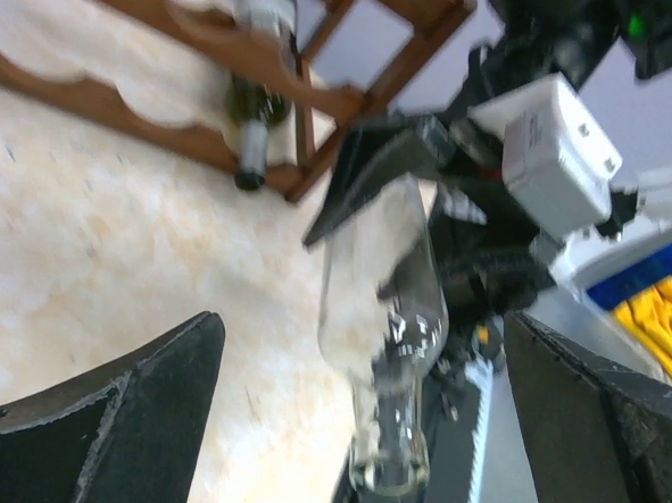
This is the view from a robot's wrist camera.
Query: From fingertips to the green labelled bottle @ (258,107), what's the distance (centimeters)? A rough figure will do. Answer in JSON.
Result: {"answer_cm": 41}
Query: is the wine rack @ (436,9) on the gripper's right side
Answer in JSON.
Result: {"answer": true}
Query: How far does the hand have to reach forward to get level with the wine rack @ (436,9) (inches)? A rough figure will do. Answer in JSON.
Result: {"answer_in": 12}
